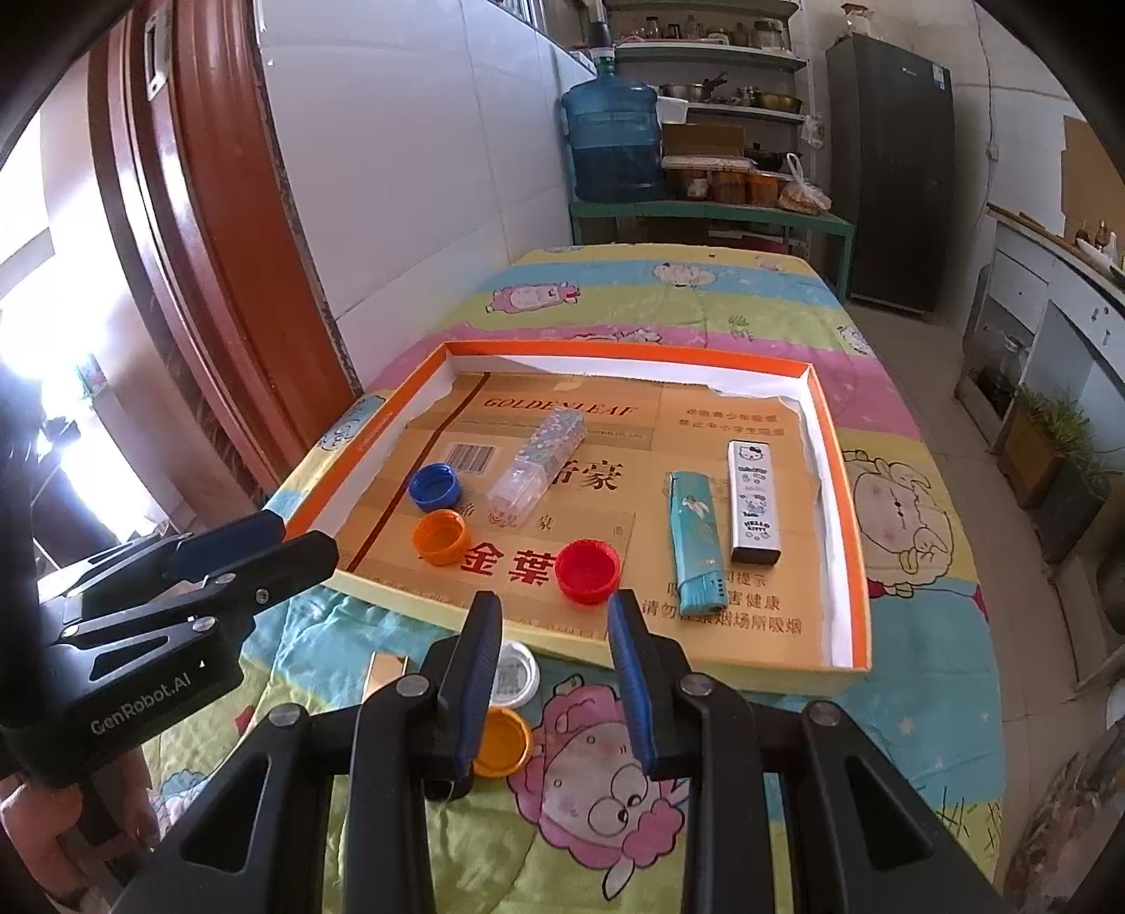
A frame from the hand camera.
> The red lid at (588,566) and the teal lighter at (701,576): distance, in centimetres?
about 5.5cm
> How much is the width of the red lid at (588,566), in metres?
about 0.031m
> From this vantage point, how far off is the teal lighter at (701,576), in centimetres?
about 18.7cm
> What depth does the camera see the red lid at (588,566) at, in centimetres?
about 20.8cm
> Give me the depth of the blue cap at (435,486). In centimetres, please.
about 25.9cm
